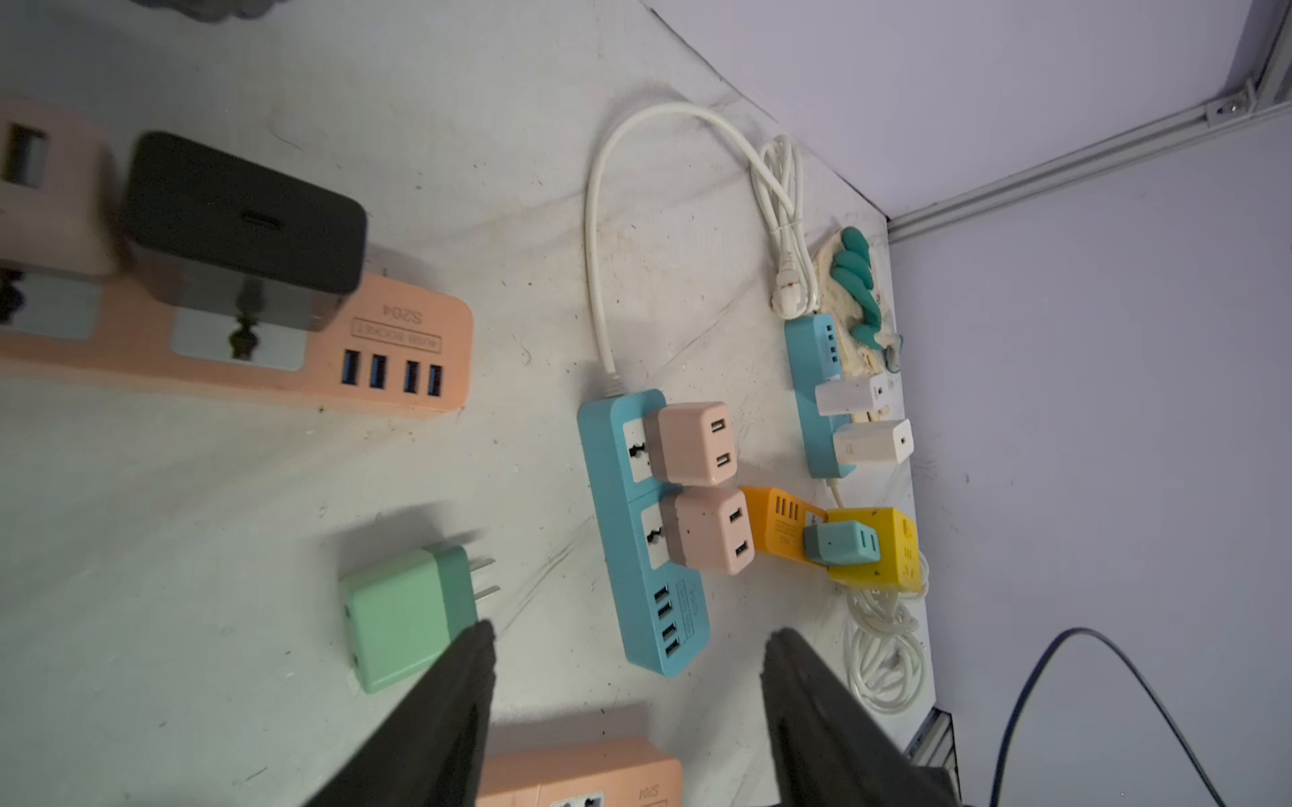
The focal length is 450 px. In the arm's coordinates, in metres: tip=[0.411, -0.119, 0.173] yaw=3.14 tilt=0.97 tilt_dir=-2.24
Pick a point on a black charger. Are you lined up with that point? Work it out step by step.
Black charger: pixel (243, 216)
Spot straight below the gripper: (431, 586)
Error right in the image: about -0.076 m
Error up in the image: about 0.097 m
Image right, in the arm's axes = (cos(yaw), sin(yaw)) = (cos(3.14), sin(3.14)) = (-1.000, 0.002)
Image up, in the arm's axes = (-sin(yaw), cos(yaw)) = (-0.002, -1.000)
Move = error right * image right + error up * image up = -0.076 * (-1.000, 0.002) + 0.097 * (-0.002, -1.000) = (0.076, -0.097) m
Target = tip + move = (0.411, -0.119) + (0.076, -0.097) = (0.487, -0.216) m
Length of the move = sqrt(0.076^2 + (-0.097)^2) = 0.123 m
Lined up (within 0.02 m)? 0.123 >= 0.02, so no
